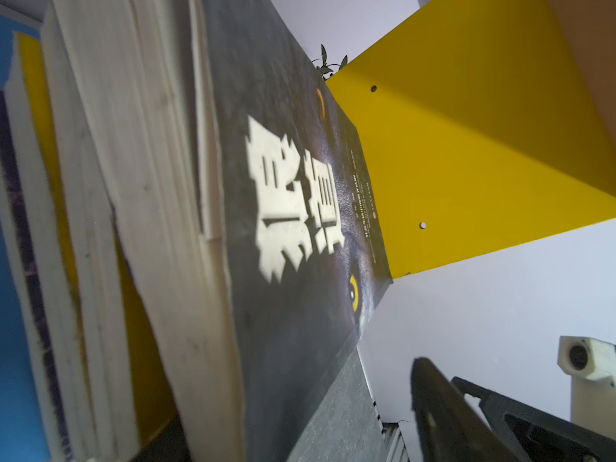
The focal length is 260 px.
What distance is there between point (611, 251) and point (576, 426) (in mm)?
446

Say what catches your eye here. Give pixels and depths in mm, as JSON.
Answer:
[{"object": "dark wolf-cover book", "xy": [287, 200], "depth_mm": 97}]

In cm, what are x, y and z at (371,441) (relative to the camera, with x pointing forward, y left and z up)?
(53.1, -13.1, -40.4)

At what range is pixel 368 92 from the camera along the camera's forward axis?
0.785ft

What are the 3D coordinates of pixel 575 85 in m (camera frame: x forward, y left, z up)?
(0.165, -0.181, 0.092)

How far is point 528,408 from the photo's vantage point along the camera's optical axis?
180 mm

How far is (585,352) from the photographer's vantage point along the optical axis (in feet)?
0.695

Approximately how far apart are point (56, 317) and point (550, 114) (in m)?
0.293

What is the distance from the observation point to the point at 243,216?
0.073m

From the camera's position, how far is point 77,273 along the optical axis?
0.091m

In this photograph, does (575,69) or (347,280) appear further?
(575,69)

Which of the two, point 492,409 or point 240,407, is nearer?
point 240,407

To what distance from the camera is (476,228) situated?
200 mm

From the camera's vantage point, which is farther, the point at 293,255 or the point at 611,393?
the point at 611,393

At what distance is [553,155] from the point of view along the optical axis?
0.172m

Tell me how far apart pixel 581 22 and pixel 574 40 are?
1.4 centimetres

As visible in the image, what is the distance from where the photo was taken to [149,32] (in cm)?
6.3

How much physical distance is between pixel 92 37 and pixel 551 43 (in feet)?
0.847
